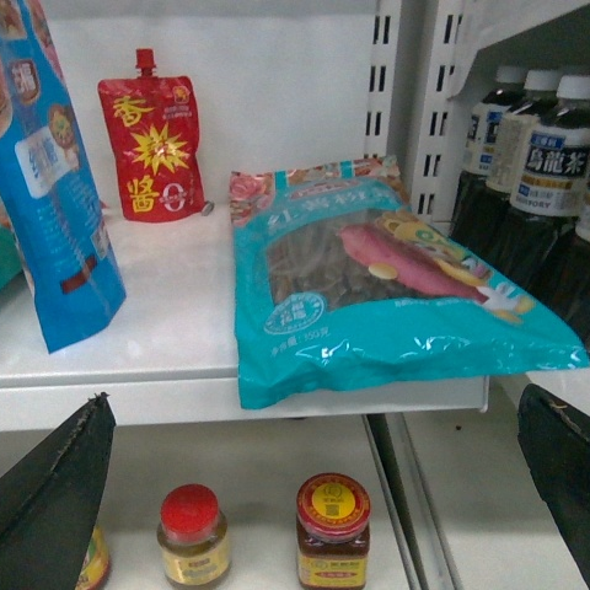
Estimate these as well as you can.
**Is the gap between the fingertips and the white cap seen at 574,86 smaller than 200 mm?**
No

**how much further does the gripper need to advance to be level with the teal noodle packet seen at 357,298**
200 mm

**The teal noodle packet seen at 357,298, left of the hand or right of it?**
Right

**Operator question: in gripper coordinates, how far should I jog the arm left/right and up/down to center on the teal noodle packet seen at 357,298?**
50 mm to the right / 86 mm down

